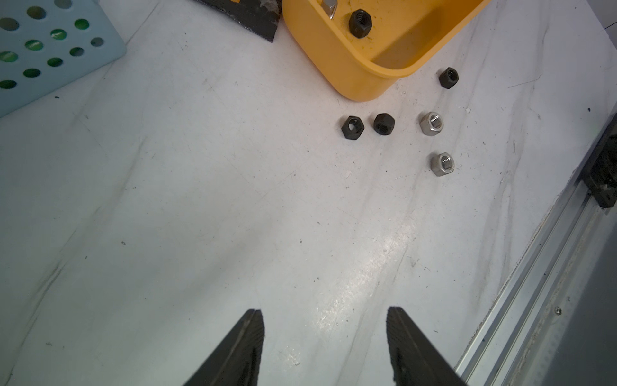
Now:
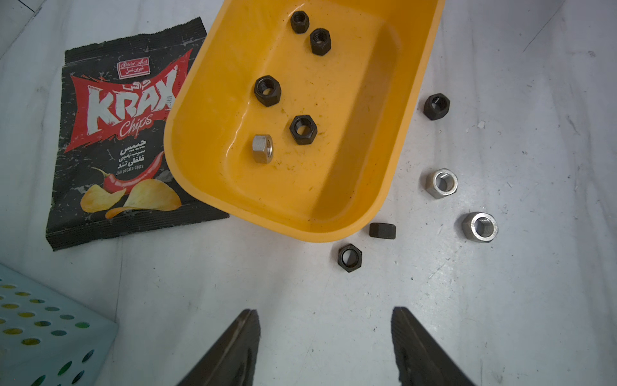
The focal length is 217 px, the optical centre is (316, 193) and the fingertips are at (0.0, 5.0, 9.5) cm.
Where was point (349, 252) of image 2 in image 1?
[353, 126]
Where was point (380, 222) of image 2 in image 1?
[387, 113]
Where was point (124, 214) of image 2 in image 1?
out of view
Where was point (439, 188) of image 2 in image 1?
[430, 122]
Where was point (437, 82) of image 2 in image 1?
[455, 66]
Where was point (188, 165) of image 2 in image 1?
out of view
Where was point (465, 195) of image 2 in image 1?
[441, 143]
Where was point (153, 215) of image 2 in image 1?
out of view
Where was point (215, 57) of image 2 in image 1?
out of view
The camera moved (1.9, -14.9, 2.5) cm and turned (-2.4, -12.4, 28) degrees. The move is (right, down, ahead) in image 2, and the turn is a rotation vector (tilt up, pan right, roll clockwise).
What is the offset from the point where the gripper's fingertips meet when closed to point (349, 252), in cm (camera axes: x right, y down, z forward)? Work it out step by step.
Same point in image 1: (353, 126)
Lens distortion: small
With the camera's turn undone = (353, 126) rotated by (2.4, 12.4, -28) degrees = (362, 91)
Parallax in y = 91 - 252 = -161 px
Pixels from centre = 91 - 193 = -102 px
Depth = (focal length × move down - pixels from centre × move ahead) / parallax = (217 × (-14.9) - (-102) × 2.5) / (-161) = (-3233.3 - (-255)) / (-161) = -2978.3 / (-161) = 18.5 cm
Right of the camera ≈ 2.8 cm
Down from the camera ≈ 4.8 cm
From the fingertips = (right, down, depth) - fingertips = (2.8, 4.8, 18.5) - (0.0, 5.0, 9.5) = (2.8, -0.2, 9.0) cm
Between the fingers? no
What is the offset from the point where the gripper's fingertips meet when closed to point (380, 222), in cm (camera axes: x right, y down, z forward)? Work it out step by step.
Same point in image 1: (387, 113)
Lens distortion: small
With the camera's turn undone = (387, 113) rotated by (2.4, 12.4, -28) degrees = (389, 58)
Parallax in y = 58 - 222 = -164 px
Pixels from centre = 58 - 193 = -135 px
Depth = (focal length × move down - pixels from centre × move ahead) / parallax = (217 × (-14.9) - (-135) × 2.5) / (-164) = (-3233.3 - (-337.5)) / (-164) = -2895.8 / (-164) = 17.7 cm
Right of the camera = (x - centre x) × depth / focal length = (380 - 316) × 17.7 / 217 = 5.2 cm
Down from the camera = (y - centre y) × depth / focal length = (222 - 193) × 17.7 / 217 = 2.4 cm
From the fingertips = (right, down, depth) - fingertips = (5.2, 2.4, 17.7) - (0.0, 5.0, 9.5) = (5.2, -2.6, 8.2) cm
Between the fingers? no
